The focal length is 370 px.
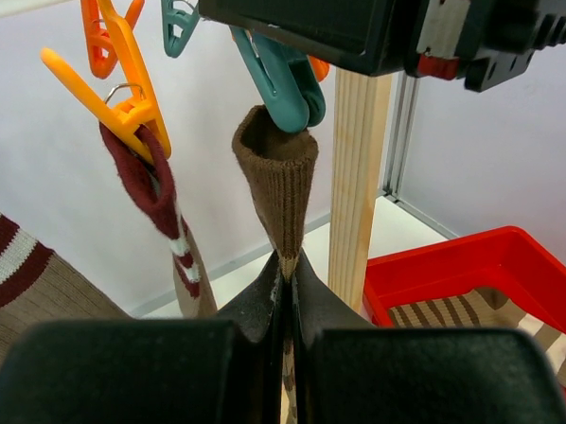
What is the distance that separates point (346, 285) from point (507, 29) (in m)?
0.375

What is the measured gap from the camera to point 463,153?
662mm

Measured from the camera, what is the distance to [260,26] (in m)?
0.103

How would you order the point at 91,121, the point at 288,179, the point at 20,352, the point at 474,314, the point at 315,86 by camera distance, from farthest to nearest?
the point at 474,314, the point at 91,121, the point at 315,86, the point at 288,179, the point at 20,352

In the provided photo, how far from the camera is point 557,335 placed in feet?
1.669

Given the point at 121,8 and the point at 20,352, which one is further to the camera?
the point at 121,8

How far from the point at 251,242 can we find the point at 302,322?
623mm

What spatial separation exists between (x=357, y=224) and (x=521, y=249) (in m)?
0.380

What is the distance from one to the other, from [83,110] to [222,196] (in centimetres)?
23.8

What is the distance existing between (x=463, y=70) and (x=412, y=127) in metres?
0.714

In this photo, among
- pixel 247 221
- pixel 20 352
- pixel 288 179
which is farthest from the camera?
pixel 247 221

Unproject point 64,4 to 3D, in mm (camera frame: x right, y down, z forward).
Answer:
(-225, -215, 382)

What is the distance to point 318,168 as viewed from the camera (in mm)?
697

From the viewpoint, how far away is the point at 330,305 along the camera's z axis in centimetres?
8.8

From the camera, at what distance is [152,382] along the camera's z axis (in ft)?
0.102

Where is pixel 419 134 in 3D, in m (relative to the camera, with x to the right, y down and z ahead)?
(0.271, -0.153, 0.726)

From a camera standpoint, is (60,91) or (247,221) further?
(247,221)

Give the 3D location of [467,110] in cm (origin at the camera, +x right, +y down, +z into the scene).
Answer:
(31.4, -17.4, 62.2)

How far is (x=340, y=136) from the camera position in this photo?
0.322 m

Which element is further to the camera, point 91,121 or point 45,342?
point 91,121

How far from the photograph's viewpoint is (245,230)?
672mm

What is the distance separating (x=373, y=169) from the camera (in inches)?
12.24

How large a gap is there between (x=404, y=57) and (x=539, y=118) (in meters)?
0.586
